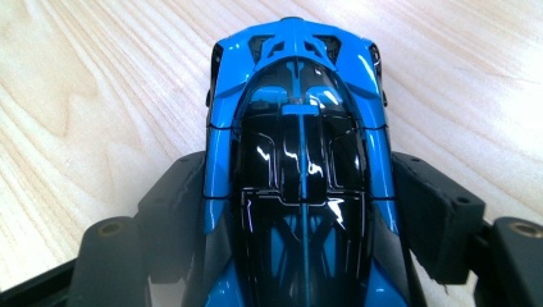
From the lens, the surface at (195, 220) is about 0.08 meters away.
The Euclidean distance from the surface at (392, 59) to the surface at (103, 117) measures 0.14 meters.
The depth of the surface at (200, 55) is 0.14 meters.
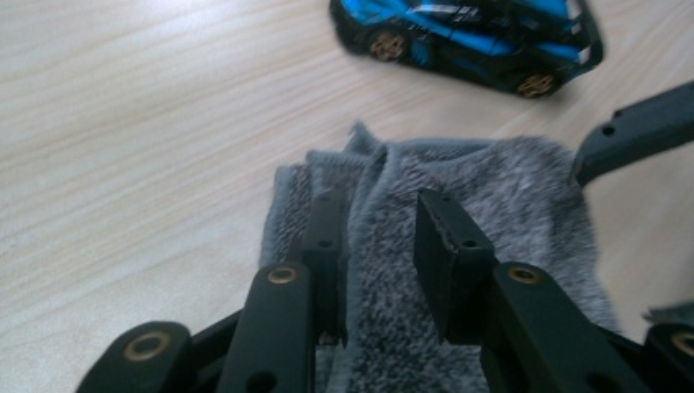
From the lens, the surface at (666, 243) is about 0.19 meters away.
The Euclidean distance from the surface at (640, 236) to the surface at (663, 223) measures 0.02 meters.
The depth of the surface at (663, 223) is 0.20 meters.
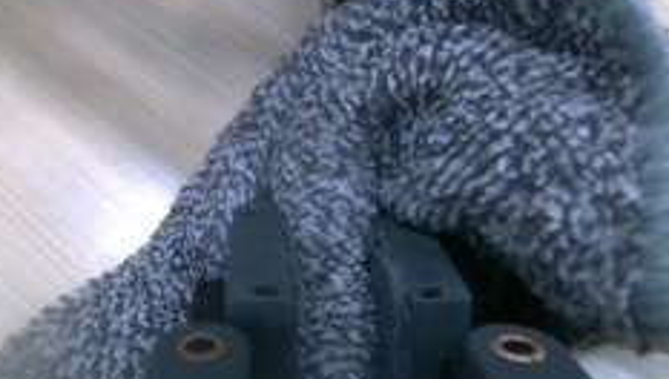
From the lens, the surface at (179, 47) is about 0.15 meters away.
The Euclidean distance from the surface at (641, 119) to the surface at (340, 124) measures 0.04 meters.
The depth of the surface at (641, 119) is 0.08 meters.
